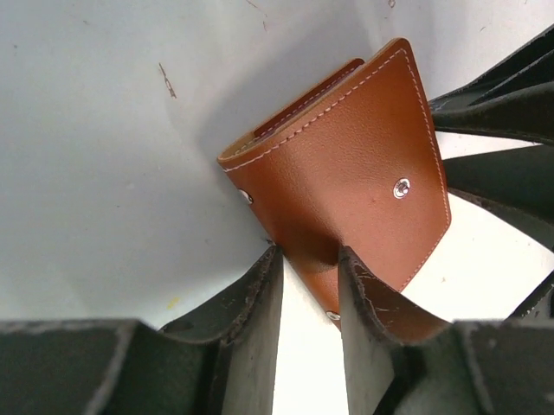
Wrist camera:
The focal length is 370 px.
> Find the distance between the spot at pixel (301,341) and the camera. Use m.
0.172 metres
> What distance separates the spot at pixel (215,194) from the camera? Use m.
0.134 metres
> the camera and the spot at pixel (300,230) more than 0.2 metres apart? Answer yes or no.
no
